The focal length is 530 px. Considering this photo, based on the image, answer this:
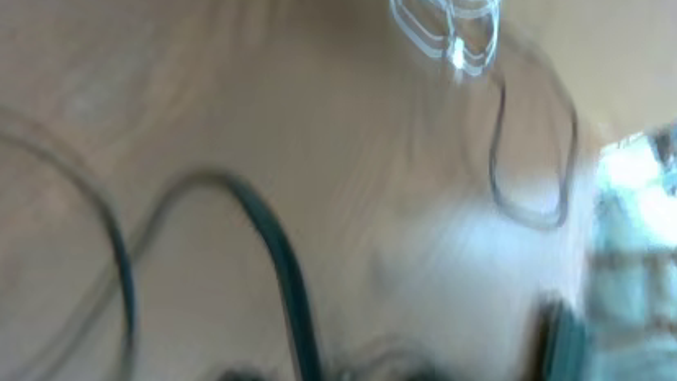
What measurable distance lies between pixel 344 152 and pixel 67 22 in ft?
0.74

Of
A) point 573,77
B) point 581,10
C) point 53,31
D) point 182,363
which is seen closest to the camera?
point 182,363

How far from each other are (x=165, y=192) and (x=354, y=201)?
0.523 feet

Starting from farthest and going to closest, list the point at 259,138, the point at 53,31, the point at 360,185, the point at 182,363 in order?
the point at 360,185 > the point at 259,138 > the point at 53,31 > the point at 182,363

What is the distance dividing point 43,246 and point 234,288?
11.5cm

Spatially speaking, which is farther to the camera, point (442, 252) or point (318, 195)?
point (442, 252)

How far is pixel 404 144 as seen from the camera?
511mm

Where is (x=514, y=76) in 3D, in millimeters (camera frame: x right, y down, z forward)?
(232, -151, 708)

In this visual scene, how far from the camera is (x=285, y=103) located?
0.44m

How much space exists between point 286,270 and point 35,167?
6.71 inches

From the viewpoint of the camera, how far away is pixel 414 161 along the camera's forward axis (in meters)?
0.51

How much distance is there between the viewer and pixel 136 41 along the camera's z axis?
0.37 meters

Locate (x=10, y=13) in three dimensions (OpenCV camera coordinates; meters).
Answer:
(-0.200, -0.108, 0.324)

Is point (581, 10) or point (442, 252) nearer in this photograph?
point (442, 252)

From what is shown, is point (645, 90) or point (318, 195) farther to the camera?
point (645, 90)

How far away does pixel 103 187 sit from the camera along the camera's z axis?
319 millimetres

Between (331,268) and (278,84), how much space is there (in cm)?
15.8

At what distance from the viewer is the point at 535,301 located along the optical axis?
54.8 centimetres

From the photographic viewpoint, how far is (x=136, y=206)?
1.069 ft

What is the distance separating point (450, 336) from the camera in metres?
0.45

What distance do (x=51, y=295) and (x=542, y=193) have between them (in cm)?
53.9

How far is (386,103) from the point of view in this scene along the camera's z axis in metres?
0.52

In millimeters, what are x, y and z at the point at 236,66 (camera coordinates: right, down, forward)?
(-80, -97, 419)
